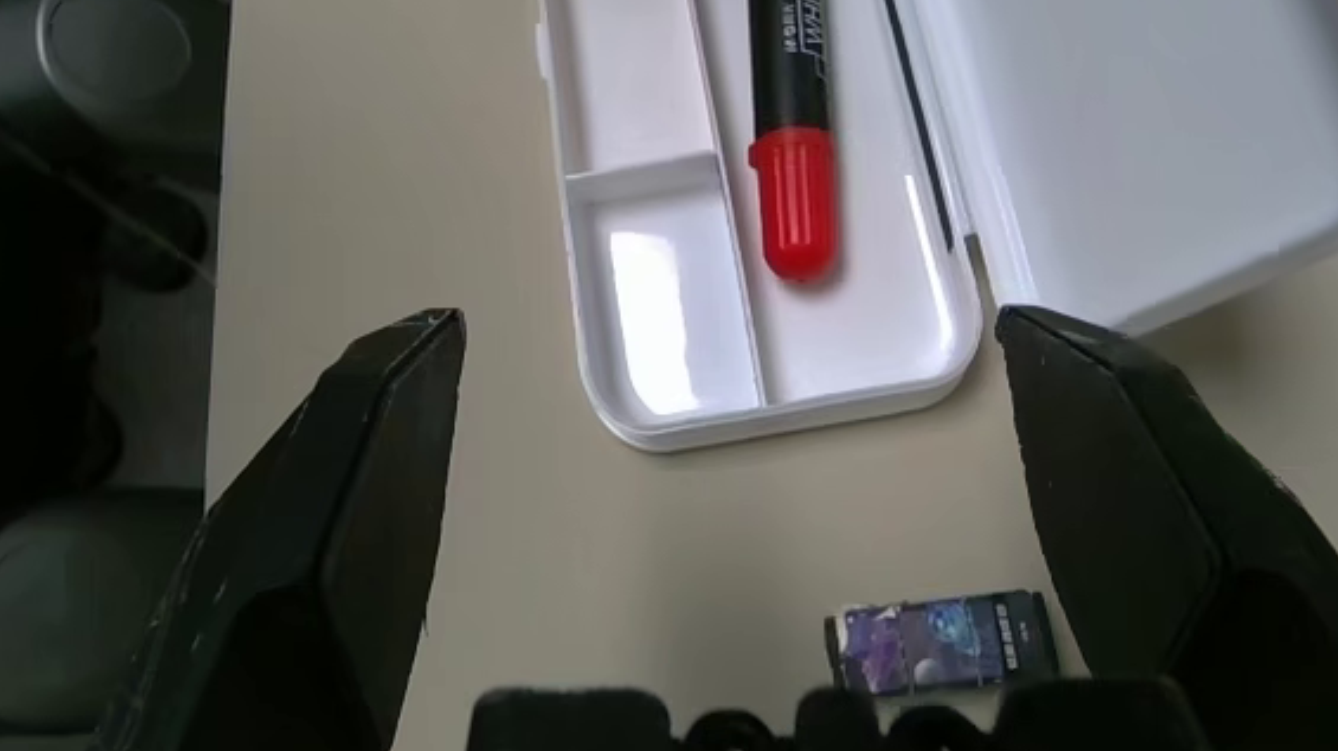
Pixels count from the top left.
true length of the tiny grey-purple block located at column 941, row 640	0.04m
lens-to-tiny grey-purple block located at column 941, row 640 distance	0.18m
